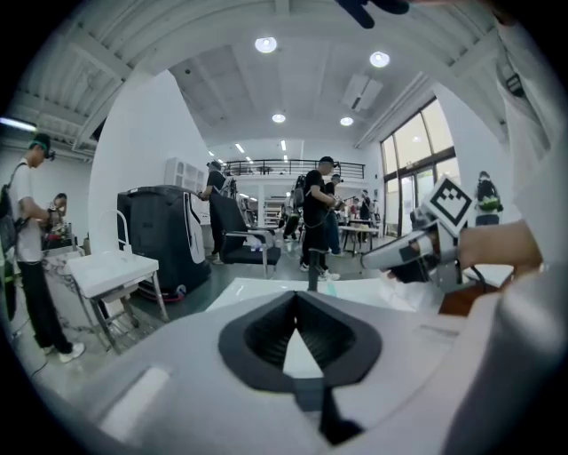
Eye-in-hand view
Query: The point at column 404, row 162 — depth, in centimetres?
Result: Roughly 342.4 cm.
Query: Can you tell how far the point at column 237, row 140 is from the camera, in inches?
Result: I'd say 208.2 in.
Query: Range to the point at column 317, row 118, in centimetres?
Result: Its depth is about 454.3 cm.
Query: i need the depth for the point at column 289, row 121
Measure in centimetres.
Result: The camera is 474.9 cm from the point at column 289, row 121.
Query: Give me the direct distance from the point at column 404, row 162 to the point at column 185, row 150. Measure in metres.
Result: Just about 6.201 m.
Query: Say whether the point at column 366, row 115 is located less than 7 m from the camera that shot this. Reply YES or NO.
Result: YES.
